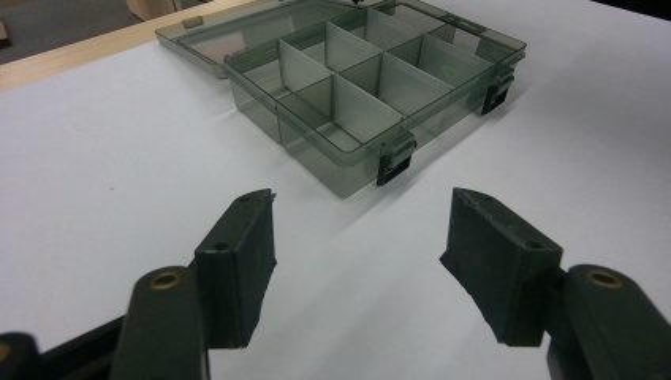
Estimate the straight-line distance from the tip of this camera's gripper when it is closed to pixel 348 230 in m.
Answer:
0.088

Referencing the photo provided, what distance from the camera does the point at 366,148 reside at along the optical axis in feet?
0.622

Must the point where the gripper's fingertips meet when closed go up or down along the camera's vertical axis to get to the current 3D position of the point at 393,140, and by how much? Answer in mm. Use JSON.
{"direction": "up", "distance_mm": 37}

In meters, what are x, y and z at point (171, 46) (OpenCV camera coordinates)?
(-0.154, -0.135, 0.322)

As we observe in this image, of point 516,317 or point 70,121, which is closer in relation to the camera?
point 516,317

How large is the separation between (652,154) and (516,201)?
0.430ft

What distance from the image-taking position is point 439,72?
282 mm

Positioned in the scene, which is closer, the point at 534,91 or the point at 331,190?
the point at 331,190

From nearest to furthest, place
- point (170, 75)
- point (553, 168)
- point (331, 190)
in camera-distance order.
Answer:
point (331, 190), point (553, 168), point (170, 75)

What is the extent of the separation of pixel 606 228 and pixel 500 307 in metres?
0.182

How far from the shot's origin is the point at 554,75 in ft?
1.058

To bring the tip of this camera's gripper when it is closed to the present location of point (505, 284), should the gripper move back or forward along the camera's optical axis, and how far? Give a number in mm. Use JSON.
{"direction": "back", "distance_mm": 38}

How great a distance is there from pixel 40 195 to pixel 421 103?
0.841 ft

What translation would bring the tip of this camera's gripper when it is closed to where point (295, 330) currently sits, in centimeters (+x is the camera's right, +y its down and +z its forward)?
(-2.8, 5.9, 4.8)

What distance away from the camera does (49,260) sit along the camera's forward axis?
0.182 metres

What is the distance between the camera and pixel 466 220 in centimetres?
9.2

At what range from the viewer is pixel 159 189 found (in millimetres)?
216

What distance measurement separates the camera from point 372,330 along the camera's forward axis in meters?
0.163

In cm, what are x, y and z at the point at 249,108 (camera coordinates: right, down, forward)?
(-6.3, -6.0, 25.0)

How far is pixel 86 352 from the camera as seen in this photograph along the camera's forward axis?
2.42 inches

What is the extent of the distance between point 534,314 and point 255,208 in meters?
0.068

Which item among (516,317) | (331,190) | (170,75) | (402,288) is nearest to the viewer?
(516,317)

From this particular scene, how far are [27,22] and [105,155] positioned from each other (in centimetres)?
231.8

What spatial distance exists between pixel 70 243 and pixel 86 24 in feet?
7.287

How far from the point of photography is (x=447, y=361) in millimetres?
155

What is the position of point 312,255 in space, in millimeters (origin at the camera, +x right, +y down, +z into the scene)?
(-12, 36, 188)

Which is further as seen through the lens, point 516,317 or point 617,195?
point 617,195
